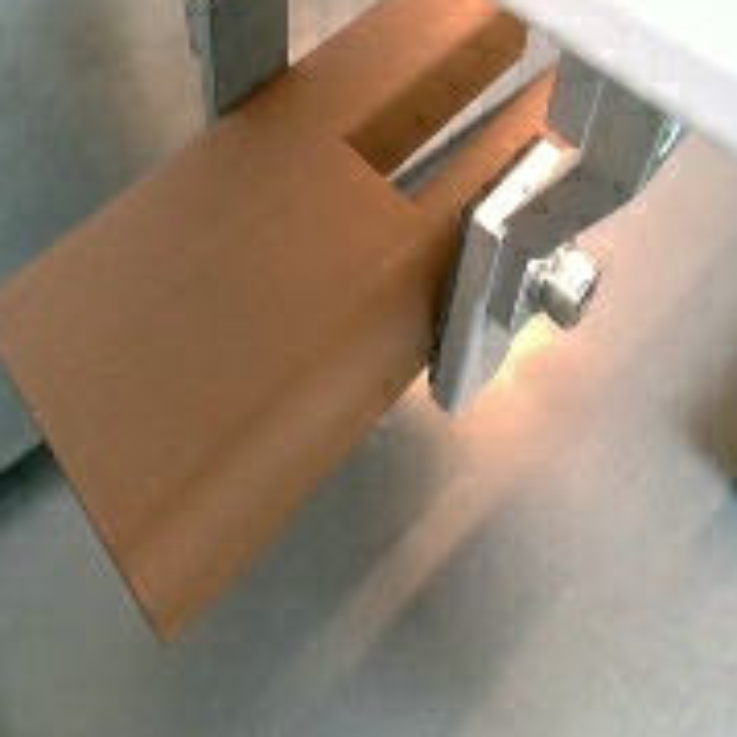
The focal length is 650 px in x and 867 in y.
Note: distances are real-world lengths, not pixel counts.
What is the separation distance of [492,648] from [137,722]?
9.6 centimetres

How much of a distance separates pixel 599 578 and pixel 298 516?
88 millimetres

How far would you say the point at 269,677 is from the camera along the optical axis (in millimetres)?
169

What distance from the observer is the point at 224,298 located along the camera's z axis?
12.9cm

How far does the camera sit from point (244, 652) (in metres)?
0.172

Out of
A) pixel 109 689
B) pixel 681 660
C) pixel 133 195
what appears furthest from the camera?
pixel 681 660

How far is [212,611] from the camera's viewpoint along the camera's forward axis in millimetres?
176

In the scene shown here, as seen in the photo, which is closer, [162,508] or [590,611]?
[162,508]

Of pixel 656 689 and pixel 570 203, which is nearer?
pixel 570 203

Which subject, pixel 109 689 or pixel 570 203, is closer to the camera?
pixel 570 203

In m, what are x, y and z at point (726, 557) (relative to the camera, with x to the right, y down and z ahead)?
(0.106, 0.042, 0.200)

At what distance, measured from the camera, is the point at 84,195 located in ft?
0.621

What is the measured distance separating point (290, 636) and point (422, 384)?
0.257 feet

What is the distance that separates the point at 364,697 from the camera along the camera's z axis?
17.0 centimetres

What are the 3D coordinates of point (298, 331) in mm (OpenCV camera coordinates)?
(-14, -5, 127)

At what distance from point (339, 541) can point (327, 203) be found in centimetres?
8.0

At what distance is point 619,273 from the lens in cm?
25.2

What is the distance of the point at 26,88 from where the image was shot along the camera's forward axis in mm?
181

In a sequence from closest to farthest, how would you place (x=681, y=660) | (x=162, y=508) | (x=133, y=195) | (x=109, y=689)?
(x=162, y=508)
(x=133, y=195)
(x=109, y=689)
(x=681, y=660)

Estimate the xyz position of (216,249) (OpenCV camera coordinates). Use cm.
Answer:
(-3.2, -1.9, 13.5)

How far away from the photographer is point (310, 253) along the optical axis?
0.136 metres

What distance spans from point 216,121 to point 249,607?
0.098m

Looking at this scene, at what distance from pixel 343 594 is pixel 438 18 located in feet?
0.401
